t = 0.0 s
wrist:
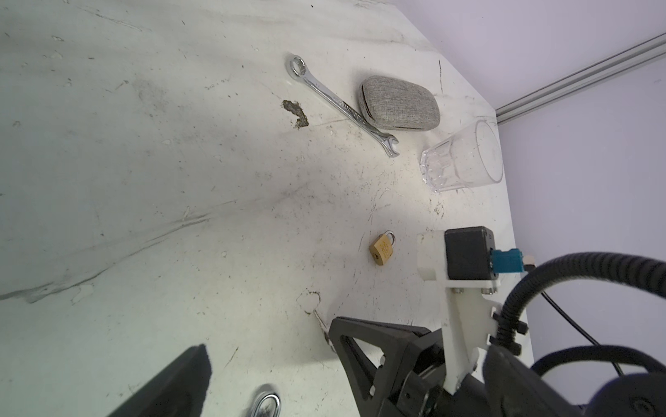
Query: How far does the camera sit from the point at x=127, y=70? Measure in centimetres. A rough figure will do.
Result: 20 cm
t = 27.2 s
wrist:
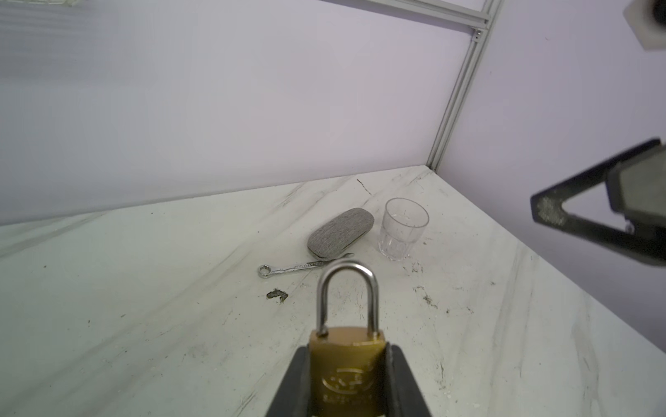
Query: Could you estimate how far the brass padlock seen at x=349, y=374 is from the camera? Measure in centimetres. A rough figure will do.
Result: 8 cm
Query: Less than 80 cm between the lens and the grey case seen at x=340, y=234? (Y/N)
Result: Y
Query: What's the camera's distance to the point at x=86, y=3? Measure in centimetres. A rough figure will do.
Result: 40 cm
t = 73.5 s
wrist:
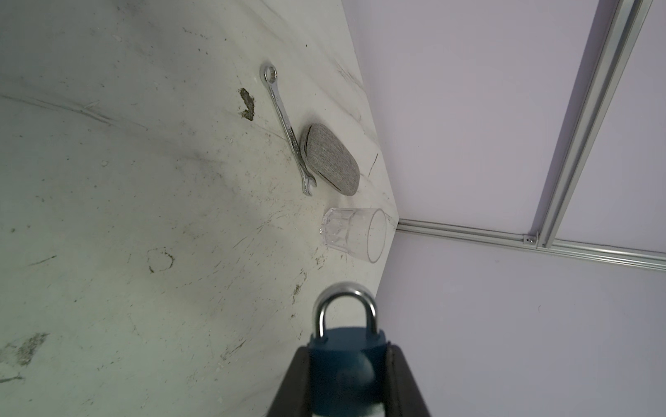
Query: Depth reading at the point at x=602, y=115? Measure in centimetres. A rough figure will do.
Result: 41 cm
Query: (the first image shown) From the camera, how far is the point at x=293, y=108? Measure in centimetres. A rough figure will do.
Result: 28 cm
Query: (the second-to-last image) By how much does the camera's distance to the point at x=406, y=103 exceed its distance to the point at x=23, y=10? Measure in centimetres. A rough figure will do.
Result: 36 cm
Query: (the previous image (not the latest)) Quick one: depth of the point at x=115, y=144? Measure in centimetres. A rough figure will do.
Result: 50 cm
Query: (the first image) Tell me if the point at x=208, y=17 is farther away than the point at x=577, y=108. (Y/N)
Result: N
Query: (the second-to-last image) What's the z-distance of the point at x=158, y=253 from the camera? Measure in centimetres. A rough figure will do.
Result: 47 cm
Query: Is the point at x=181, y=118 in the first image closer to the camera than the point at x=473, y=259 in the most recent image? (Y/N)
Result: Y
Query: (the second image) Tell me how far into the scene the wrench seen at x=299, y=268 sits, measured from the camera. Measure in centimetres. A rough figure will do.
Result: 48 cm
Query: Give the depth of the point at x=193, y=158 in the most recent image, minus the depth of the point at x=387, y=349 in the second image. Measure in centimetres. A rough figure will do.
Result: 18 cm
